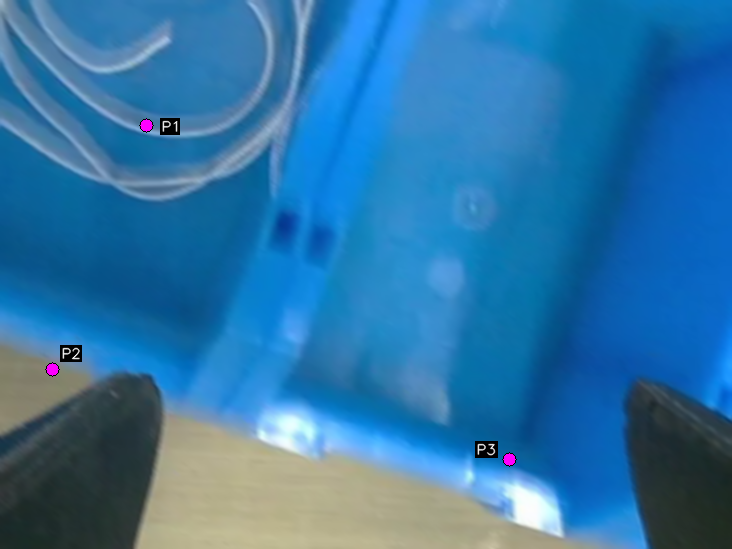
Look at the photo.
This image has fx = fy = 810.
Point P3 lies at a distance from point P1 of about 19.3 centimeters.
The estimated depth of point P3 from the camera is 31.3 centimeters.
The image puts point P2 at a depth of 31.8 centimeters.
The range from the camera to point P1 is 32.1 centimeters.
